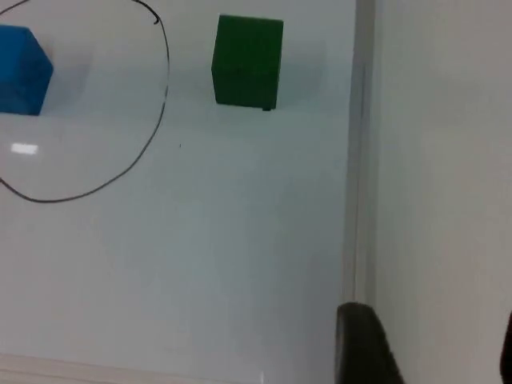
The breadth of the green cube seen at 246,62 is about 50 millimetres.
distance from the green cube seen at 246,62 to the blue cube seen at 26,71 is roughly 170 millimetres
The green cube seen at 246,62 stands 53 millimetres high.
